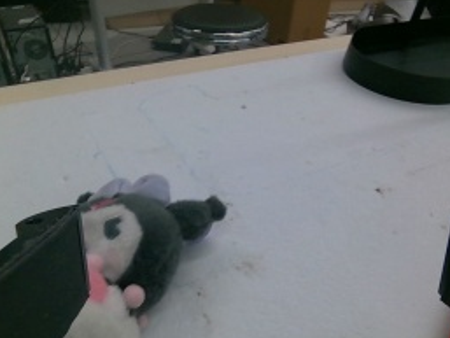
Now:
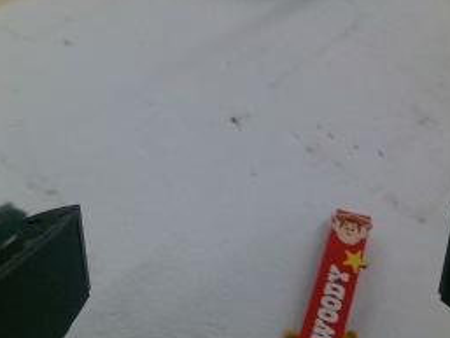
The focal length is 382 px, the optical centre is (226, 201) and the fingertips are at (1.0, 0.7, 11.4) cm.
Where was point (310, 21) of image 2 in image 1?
[444, 134]
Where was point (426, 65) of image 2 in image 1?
out of view
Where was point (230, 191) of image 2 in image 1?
[374, 240]
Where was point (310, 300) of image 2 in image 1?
out of view
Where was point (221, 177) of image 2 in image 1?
[367, 228]
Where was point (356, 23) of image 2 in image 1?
out of view
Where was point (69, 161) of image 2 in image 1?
[242, 186]
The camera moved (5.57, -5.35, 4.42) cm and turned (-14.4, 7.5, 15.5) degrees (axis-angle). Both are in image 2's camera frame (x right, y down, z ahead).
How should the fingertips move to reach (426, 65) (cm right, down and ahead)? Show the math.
Match in image 1: out of view, so can't triangulate
Depth ≈ 26.3 cm
Right of the camera ≈ 13.9 cm
Down from the camera ≈ -9.5 cm
Offset = (right, down, depth) − fingertips = (13.9, -9.5, 26.3) − (1.0, 0.7, 11.4) = (12.9, -10.2, 14.9) cm
Between the fingers? no
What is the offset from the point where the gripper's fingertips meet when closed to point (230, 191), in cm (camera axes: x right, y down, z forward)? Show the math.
Match in image 1: (374, 240)
Lens distortion: small
Corrected for the turn = (374, 240) rotated by (14.4, -7.5, -15.5) degrees = (313, 111)
Parallax in x = 313 − 230 = 83 px
Pixels from centre = 313 − 226 = 87 px
Depth = (focal length × move right − pixels from centre × move ahead) ÷ parallax = (382 × 5.57 − 87 × 4.42) ÷ 83 = (2127.74 − 384.54) ÷ 83 = 1743.2 ÷ 83 = 21.0 cm
Right of the camera = (x − centre x) × depth ÷ focal length = (230 − 226) × 21.0 ÷ 382 = 0.2 cm
Down from the camera = (y − centre y) × depth ÷ focal length = (191 − 201) × 21.0 ÷ 382 = -0.5 cm
Offset = (right, down, depth) − fingertips = (0.2, -0.5, 21.0) − (1.0, 0.7, 11.4) = (-0.8, -1.2, 9.6) cm
Between the fingers? no
